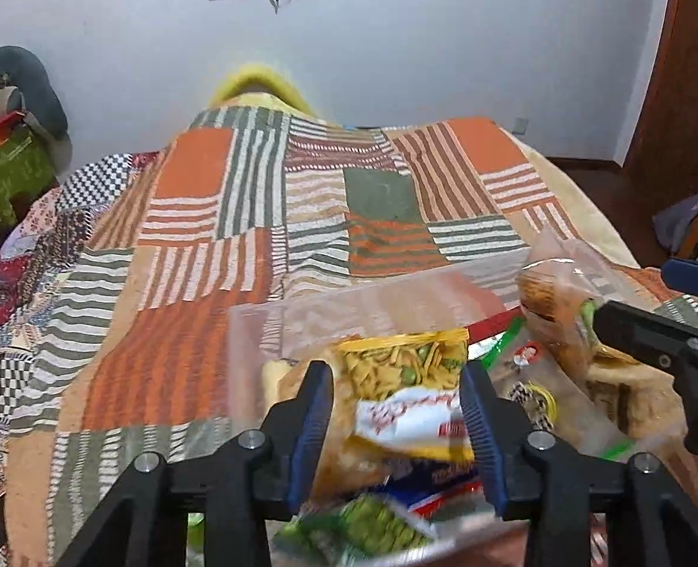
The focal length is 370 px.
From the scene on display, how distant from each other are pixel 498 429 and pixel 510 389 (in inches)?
4.18

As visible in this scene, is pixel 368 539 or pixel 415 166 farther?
pixel 415 166

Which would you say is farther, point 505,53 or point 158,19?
point 505,53

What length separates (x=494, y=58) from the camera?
133.3cm

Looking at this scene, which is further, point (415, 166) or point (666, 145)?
point (666, 145)

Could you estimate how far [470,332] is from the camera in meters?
0.239

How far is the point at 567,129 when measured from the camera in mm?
1650

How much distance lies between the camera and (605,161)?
6.020 feet

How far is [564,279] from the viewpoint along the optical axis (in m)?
0.175

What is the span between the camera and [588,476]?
60mm

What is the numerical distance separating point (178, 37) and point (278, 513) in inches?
60.40

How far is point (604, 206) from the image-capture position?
1.539m

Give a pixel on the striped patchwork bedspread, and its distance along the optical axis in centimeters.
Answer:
(309, 225), 46.2 centimeters

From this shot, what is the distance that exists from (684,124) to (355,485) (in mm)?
2236

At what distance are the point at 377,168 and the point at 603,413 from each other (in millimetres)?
477

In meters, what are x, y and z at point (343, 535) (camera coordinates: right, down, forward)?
(-0.006, 0.104, 0.126)

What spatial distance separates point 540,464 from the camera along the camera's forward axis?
0.065m

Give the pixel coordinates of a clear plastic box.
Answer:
(337, 309)

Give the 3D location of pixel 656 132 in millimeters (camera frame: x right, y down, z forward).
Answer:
(1716, -875, 1398)
